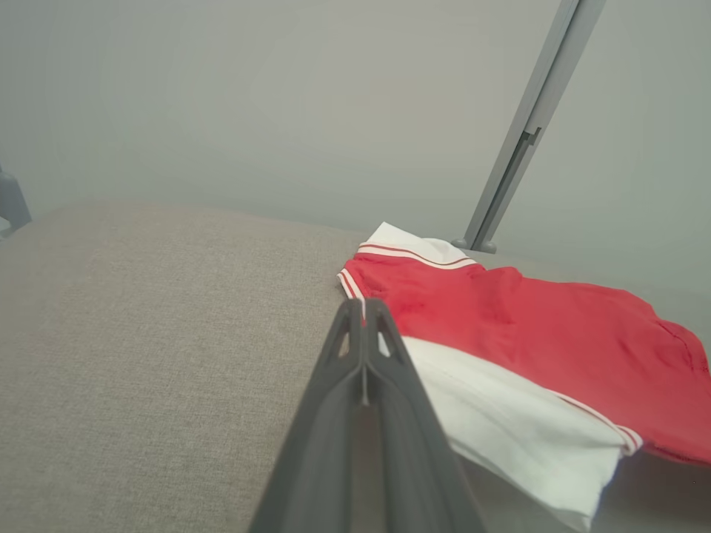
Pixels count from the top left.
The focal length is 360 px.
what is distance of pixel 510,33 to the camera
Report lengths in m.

The camera is 0.607m from pixel 510,33.

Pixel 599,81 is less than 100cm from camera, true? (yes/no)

yes

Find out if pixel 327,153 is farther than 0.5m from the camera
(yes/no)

yes

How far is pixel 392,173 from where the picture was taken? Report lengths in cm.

Somewhere near 74.2cm.

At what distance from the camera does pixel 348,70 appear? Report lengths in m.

It's about 0.639m away.

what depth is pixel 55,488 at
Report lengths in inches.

That's 7.9in.

